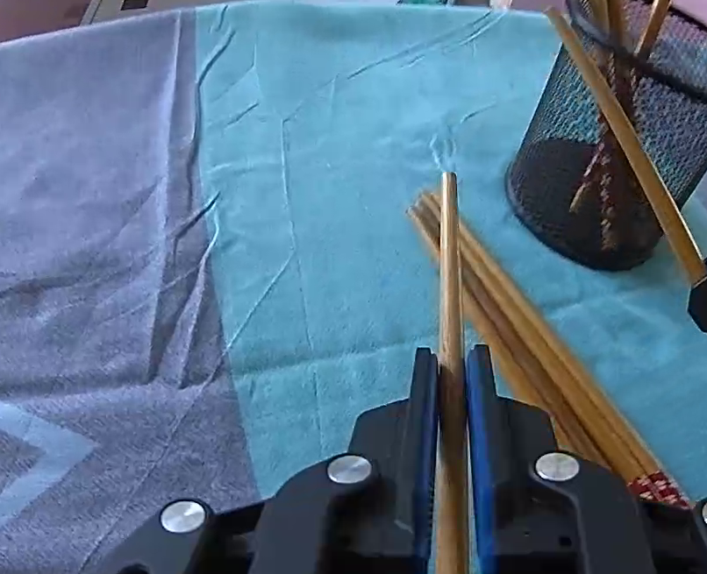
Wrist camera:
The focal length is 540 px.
Operator: Pixel (451,285) is how far from the camera?
Robot: approx. 0.137 m
Operator: Camera distance of pixel (491,33)?
Robot: approx. 0.310 m
Operator: Please report the distance between the lens and pixel (353,153).
Robot: approx. 0.233 m
Operator: Say the depth of pixel (498,114).
Robot: approx. 0.265 m
Operator: How far off is pixel (173,522) from whoever took this picture?
Robot: approx. 0.072 m
Operator: Is the gap between the camera and pixel (292,96) smaller than 0.1 m?
Robot: no
Operator: What depth would a depth sensor at the camera report for pixel (275,365)?
Robot: approx. 0.171 m
